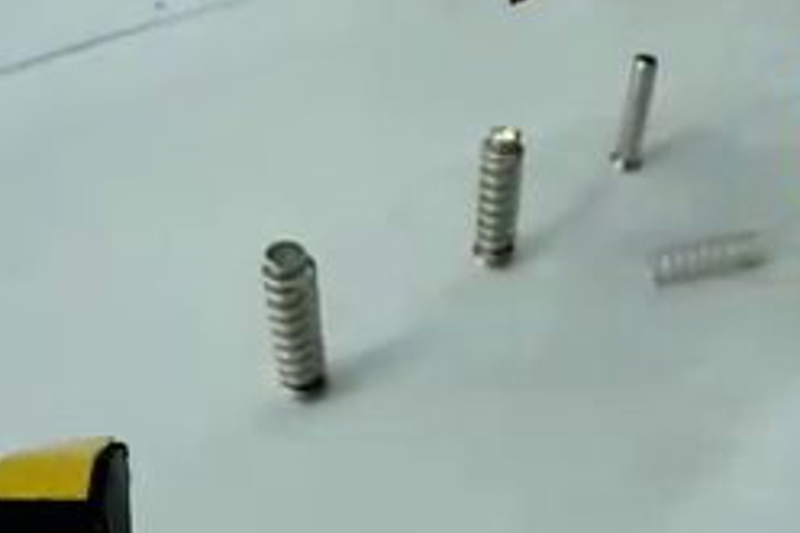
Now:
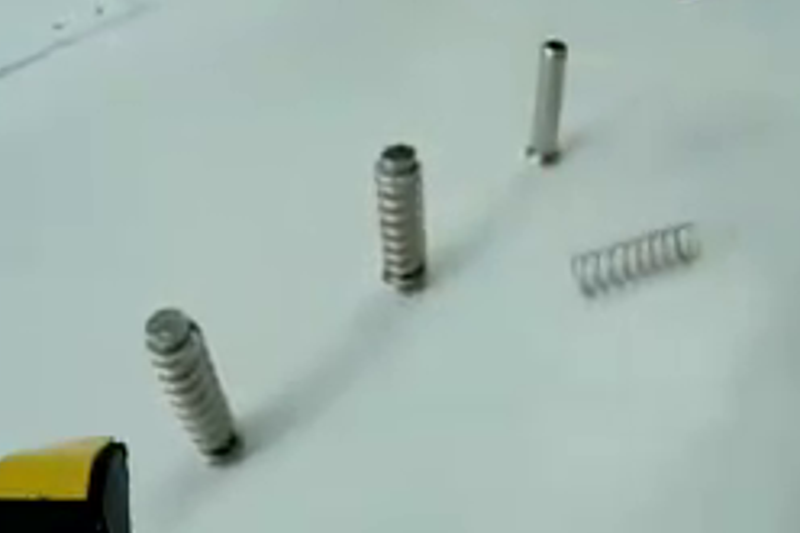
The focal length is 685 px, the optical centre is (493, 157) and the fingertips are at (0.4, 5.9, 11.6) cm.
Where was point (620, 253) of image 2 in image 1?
[693, 252]
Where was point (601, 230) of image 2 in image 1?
[676, 231]
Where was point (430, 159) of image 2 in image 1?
[520, 155]
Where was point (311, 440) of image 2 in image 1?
[391, 394]
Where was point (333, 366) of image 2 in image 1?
[420, 329]
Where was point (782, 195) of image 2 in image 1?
out of view
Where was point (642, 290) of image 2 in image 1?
[710, 288]
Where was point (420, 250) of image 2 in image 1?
[512, 229]
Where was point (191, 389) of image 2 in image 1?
[296, 319]
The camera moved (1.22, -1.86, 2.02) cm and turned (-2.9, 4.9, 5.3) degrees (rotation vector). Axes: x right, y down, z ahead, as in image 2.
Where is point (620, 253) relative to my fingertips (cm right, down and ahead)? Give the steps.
Same point in image 1: (693, 252)
Lens distortion: small
With the camera's turn undone = (693, 252) rotated by (2.9, -4.9, -5.3) degrees = (636, 200)
Shift in y = 200 − 253 = -53 px
Pixels from centre = 200 − 157 = 43 px
Depth = (focal length × move down − pixels from centre × move ahead) / shift = (685 × (-1.86) − 43 × 2.02) / (-53) = (-1274.1 − 86.86) / (-53) = -1360.96 / (-53) = 25.7 cm
Right of the camera ≈ 4.9 cm
Down from the camera ≈ 3.7 cm
Offset = (right, down, depth) − fingertips = (4.9, 3.7, 25.7) − (0.4, 5.9, 11.6) = (4.5, -2.2, 14.1) cm
Between the fingers? no
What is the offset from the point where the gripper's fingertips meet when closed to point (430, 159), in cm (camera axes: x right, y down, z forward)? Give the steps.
Same point in image 1: (520, 155)
Lens distortion: small
With the camera's turn undone = (520, 155) rotated by (2.9, -4.9, -5.3) degrees = (460, 121)
Shift in y = 121 − 159 = -38 px
Pixels from centre = 121 − 157 = -36 px
Depth = (focal length × move down − pixels from centre × move ahead) / shift = (685 × (-1.86) − (-36) × 2.02) / (-38) = (-1274.1 − (-72.72)) / (-38) = -1201.38 / (-38) = 31.6 cm
Right of the camera = (x − centre x) × depth / focal length = (430 − 493) × 31.6 / 685 = -2.9 cm
Down from the camera = (y − centre y) × depth / focal length = (159 − 157) × 31.6 / 685 = 0.1 cm
Offset = (right, down, depth) − fingertips = (-2.9, 0.1, 31.6) − (0.4, 5.9, 11.6) = (-3.3, -5.8, 20.0) cm
Between the fingers? no
